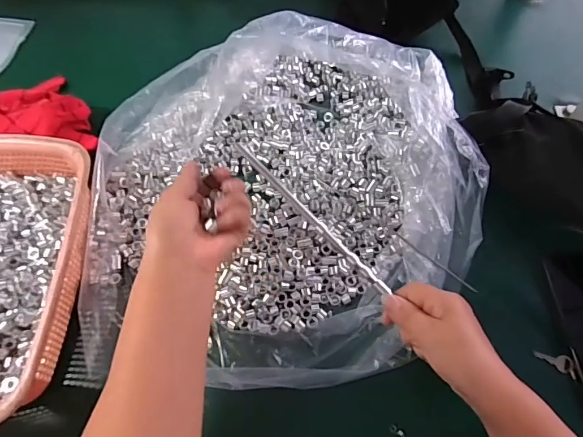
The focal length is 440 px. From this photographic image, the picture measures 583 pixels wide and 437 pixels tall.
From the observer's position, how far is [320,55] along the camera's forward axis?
0.51 metres

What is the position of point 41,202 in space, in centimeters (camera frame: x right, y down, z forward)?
(-28.2, -2.0, 54.2)

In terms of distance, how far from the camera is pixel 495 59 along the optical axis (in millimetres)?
618

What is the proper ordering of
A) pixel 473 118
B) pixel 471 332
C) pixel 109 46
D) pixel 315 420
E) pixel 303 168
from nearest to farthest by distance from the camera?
pixel 471 332
pixel 315 420
pixel 473 118
pixel 303 168
pixel 109 46

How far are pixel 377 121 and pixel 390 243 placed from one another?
16.4cm

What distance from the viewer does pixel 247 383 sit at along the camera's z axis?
0.44 m

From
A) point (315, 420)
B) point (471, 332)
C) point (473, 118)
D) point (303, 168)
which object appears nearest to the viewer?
point (471, 332)

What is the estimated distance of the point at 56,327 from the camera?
0.48 meters

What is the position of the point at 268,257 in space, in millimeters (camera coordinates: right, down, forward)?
(-23, 44, 505)

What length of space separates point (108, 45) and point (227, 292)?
694 mm

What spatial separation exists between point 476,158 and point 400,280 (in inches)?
6.19

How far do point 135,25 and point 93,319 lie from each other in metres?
0.67

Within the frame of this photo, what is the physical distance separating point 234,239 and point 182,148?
193mm

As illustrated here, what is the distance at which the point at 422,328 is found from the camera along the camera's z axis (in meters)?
0.38

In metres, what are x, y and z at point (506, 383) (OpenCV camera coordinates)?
(0.181, 0.138, 0.351)

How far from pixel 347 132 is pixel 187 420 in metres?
0.37

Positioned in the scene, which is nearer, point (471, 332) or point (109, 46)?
point (471, 332)

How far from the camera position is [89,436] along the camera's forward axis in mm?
347

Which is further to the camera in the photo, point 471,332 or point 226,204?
point 226,204

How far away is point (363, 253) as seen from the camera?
1.620 ft

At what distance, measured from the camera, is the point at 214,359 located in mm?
469

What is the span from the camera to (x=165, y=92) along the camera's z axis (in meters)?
0.52

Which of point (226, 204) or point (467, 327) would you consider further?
point (226, 204)
